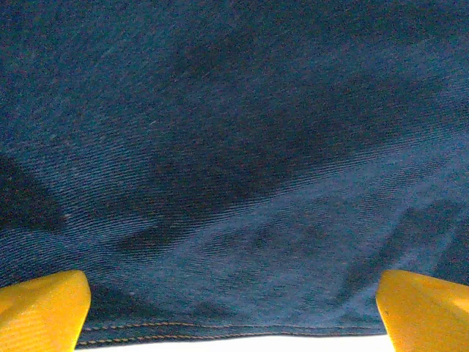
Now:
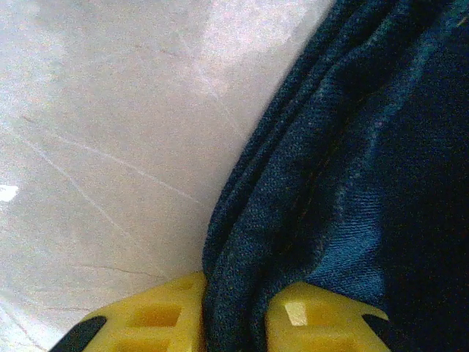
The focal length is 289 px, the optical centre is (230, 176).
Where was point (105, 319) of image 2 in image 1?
on the gripper
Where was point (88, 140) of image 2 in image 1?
out of view
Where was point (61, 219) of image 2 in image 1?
out of view
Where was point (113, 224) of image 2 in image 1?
out of view
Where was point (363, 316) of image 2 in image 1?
on the gripper
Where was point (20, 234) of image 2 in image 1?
out of view
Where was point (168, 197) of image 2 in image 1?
out of view
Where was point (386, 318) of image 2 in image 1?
on the gripper
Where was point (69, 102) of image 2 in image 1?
out of view
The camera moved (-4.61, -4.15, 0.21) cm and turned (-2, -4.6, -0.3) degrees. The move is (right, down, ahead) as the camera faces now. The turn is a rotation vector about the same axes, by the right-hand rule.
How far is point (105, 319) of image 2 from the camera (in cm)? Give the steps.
Match in image 1: it moves with the camera, so can't triangulate
Estimated depth ≈ 6.2 cm
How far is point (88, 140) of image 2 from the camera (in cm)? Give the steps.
Match in image 1: out of view, so can't triangulate
Estimated depth ≈ 6.1 cm
